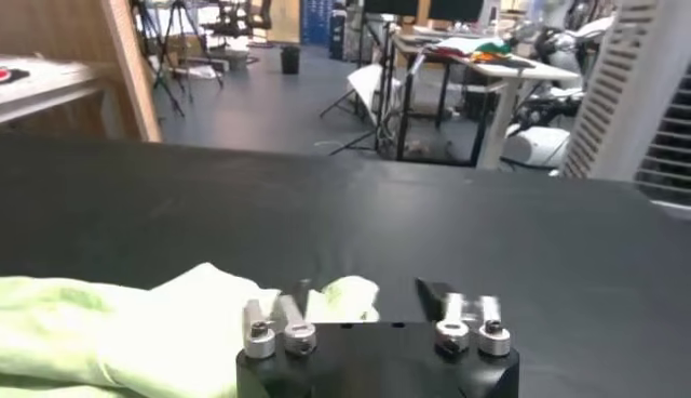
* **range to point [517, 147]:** 98.1 in
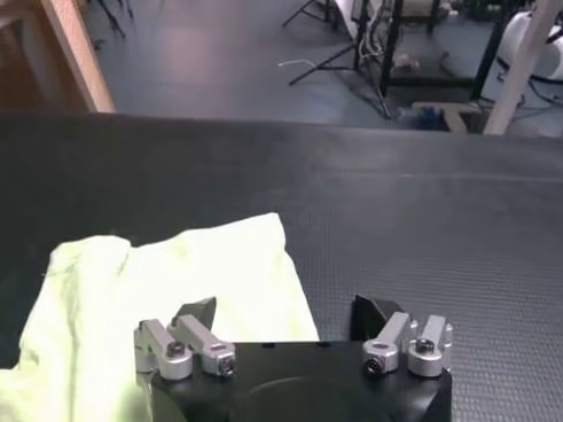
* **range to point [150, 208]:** 11.3 in
